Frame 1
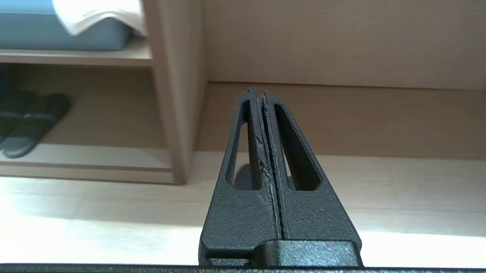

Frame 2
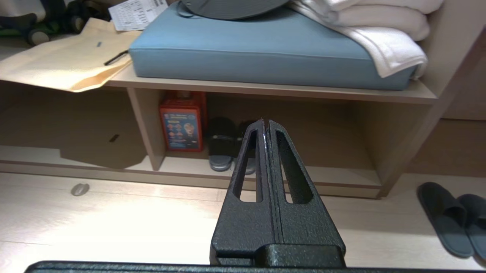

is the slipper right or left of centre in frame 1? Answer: left
